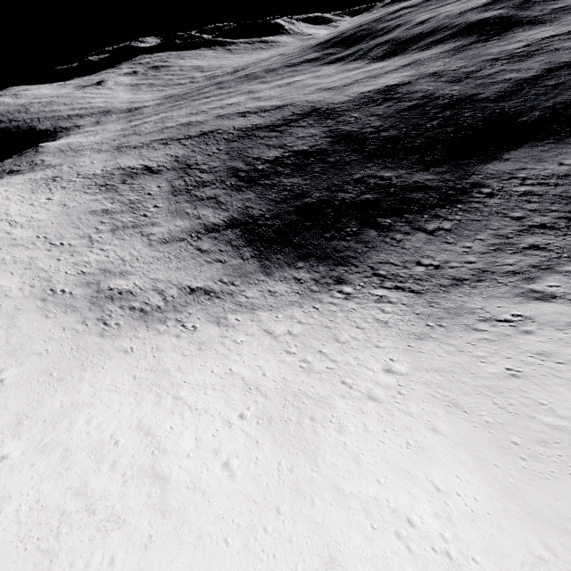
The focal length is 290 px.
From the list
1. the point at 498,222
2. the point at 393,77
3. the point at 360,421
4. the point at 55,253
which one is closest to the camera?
the point at 360,421

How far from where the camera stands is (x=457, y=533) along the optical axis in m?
11.1

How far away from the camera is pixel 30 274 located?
34094mm

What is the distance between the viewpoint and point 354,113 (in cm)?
6362

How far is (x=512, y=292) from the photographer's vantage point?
24531 millimetres

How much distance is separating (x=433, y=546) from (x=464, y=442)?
5870 mm

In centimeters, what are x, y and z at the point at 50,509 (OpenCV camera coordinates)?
(-1120, 1069, 1360)

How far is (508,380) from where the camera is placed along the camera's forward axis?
18.2 meters

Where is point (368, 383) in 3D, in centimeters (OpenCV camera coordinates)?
(588, 688, 2011)

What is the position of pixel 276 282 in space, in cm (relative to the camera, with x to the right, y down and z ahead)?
(-116, -39, 3547)

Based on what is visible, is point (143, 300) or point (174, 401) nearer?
point (174, 401)

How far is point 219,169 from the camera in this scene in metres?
57.6

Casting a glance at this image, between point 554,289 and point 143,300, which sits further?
point 143,300

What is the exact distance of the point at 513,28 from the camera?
247 ft

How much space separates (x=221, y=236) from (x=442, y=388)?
33979mm

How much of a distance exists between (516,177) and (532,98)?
21.6 meters

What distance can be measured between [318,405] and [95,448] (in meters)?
13.8

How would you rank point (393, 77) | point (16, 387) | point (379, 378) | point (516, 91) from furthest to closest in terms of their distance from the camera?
1. point (393, 77)
2. point (516, 91)
3. point (16, 387)
4. point (379, 378)

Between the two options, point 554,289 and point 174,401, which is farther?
point 554,289

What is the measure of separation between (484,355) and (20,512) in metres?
28.3

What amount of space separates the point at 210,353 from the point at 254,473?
1319cm

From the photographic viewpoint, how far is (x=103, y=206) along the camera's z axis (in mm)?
49344

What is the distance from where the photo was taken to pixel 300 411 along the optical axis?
18344mm
